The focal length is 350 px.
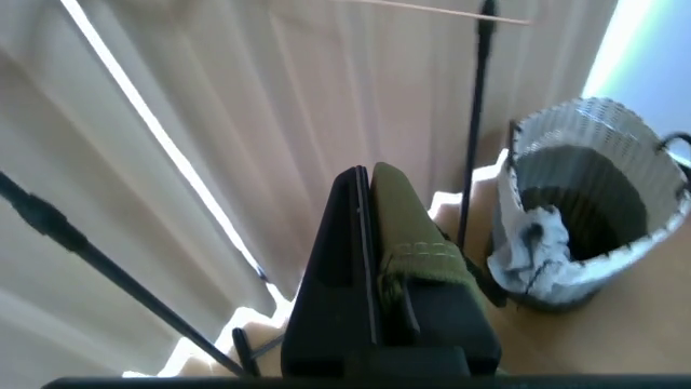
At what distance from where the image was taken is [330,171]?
3.071 ft

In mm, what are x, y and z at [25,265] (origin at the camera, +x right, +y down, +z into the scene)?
(-599, 131, 665)

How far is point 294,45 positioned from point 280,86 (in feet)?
0.268

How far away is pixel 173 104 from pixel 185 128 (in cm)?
5.1

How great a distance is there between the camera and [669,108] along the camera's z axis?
1.137m

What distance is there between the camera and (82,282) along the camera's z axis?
0.764 metres

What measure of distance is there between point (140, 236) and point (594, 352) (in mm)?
1184

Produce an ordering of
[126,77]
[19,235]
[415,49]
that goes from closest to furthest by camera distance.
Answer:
[126,77] < [19,235] < [415,49]

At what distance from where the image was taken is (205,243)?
852mm

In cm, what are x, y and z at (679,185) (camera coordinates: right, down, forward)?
(67.3, -2.2, 69.4)

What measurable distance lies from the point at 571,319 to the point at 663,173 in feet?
1.543

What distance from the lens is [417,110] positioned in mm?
931

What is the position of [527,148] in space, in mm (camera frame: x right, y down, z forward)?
(522, -133, 982)

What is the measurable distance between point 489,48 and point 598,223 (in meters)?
0.707

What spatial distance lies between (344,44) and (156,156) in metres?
0.411

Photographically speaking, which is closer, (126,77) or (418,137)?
(126,77)

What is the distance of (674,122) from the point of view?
1.145 m

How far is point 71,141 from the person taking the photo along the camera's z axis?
23.40 inches

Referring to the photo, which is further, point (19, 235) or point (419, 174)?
point (419, 174)

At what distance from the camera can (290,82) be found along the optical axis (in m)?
0.725

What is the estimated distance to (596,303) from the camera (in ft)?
3.325

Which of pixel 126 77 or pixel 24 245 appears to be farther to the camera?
pixel 24 245

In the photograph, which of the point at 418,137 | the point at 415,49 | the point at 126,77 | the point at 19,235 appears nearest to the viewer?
the point at 126,77
